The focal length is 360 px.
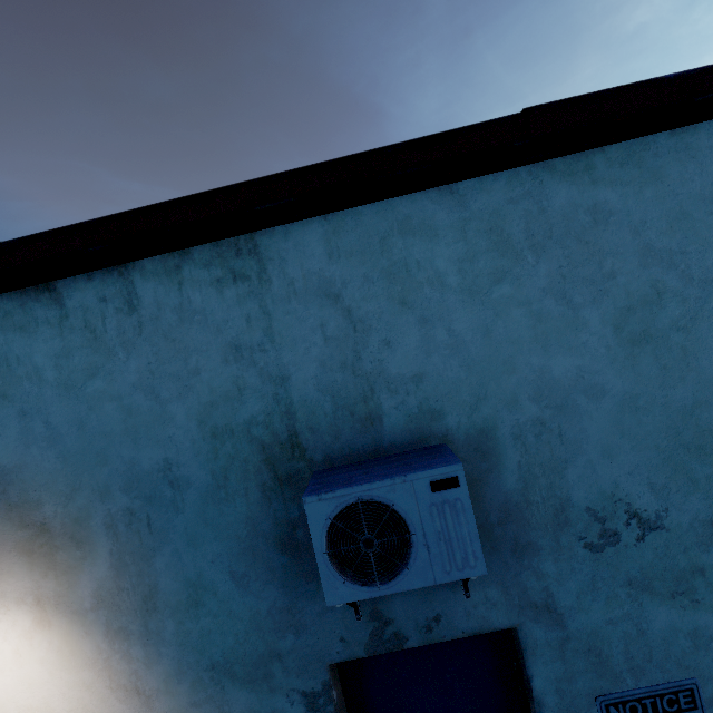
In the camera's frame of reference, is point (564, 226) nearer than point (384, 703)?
Yes

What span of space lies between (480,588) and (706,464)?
4.85 feet

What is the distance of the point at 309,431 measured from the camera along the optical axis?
212 cm

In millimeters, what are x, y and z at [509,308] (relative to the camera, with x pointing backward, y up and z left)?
(-2078, 282, -893)

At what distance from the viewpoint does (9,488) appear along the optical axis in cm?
219

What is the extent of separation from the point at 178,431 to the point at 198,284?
894 millimetres

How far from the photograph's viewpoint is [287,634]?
2.12 m

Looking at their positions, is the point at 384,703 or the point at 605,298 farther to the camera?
the point at 384,703

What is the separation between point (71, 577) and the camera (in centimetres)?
217

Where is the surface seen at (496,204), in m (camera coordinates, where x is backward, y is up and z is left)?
(-2.08, 0.89, -0.82)

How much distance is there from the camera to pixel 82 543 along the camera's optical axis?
2170 mm

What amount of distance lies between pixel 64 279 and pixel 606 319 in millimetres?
3240

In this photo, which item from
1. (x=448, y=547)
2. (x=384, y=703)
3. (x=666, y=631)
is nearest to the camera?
(x=448, y=547)

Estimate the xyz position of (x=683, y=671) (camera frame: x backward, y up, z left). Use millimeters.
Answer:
(-2043, -1804, -1874)

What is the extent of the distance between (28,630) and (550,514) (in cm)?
323

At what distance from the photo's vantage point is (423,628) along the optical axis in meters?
2.10

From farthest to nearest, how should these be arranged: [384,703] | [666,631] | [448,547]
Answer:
[384,703], [666,631], [448,547]

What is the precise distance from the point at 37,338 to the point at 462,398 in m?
2.60

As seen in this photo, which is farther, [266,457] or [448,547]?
[266,457]

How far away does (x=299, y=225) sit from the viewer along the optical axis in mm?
2123

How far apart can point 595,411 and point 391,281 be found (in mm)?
1401

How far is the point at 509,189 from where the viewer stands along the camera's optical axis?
6.82 feet

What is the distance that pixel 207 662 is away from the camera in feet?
7.02
